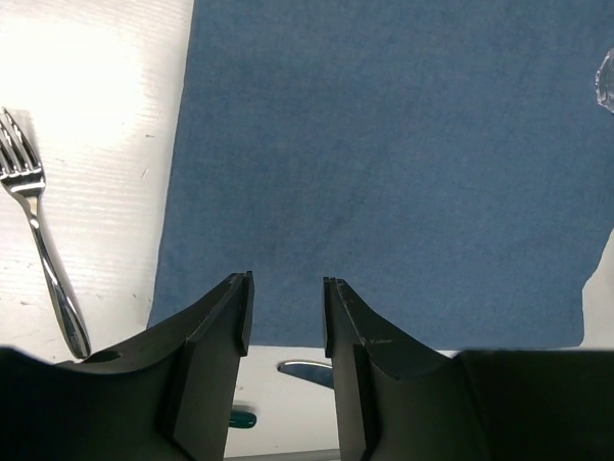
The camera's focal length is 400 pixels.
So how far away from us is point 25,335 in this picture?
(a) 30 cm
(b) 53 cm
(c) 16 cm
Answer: (a)
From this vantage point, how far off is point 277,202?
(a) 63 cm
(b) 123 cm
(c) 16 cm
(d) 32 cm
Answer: (d)
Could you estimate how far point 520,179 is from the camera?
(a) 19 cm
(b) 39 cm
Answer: (b)
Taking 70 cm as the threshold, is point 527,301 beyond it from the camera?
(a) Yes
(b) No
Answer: (b)
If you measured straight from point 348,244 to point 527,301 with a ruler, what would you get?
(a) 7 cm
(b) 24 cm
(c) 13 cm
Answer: (b)
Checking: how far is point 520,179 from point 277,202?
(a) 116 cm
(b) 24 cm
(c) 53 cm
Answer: (b)
